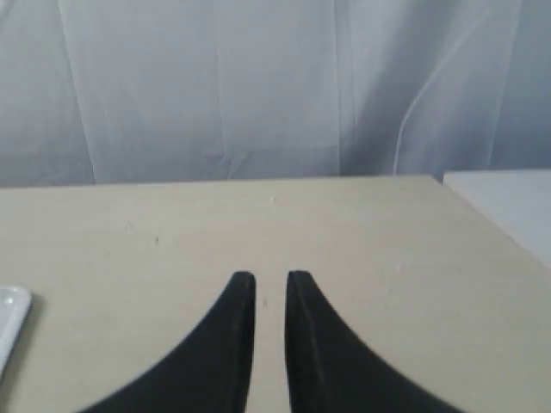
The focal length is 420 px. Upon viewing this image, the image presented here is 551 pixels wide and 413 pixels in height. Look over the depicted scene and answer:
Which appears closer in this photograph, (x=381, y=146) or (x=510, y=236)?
(x=510, y=236)

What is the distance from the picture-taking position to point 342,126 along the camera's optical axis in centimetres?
80.7

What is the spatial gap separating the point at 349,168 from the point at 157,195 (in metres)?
0.386

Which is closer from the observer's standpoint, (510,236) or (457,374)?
(457,374)

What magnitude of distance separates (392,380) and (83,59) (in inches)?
30.48

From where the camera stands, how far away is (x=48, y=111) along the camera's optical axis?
2.486 ft

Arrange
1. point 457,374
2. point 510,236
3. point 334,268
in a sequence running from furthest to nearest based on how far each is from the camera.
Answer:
point 510,236, point 334,268, point 457,374

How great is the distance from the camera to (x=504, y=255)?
0.516m

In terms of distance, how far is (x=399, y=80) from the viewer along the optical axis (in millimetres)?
779

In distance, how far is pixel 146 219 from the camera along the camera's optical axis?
589 millimetres

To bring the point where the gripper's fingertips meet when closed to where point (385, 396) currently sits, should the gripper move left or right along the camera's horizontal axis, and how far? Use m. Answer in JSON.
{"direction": "right", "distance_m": 0.017}

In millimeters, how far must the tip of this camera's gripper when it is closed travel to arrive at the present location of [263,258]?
389

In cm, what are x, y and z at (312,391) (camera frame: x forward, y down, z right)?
(7.0, 3.3, 0.6)

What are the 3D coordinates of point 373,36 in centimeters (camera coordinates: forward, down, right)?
(73.4, -26.2, 17.0)

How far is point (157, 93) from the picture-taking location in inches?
29.52

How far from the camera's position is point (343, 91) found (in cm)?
77.5

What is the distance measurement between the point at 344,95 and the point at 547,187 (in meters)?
0.364

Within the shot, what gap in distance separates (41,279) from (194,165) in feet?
1.284

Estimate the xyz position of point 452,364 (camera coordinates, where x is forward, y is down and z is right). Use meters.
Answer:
(0.362, 0.149, 0.151)

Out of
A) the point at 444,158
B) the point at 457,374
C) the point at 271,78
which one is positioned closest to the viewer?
the point at 457,374

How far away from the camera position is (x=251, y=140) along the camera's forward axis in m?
0.802

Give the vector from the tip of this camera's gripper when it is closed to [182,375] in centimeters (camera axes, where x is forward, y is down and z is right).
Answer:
(-5.2, -0.2, -1.4)

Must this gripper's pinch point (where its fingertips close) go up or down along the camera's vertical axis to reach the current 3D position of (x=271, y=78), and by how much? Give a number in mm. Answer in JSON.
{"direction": "up", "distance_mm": 226}

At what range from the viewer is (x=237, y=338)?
8.1cm

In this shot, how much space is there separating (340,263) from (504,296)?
171 mm

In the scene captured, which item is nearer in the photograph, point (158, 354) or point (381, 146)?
point (158, 354)

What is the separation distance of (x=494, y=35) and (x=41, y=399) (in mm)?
834
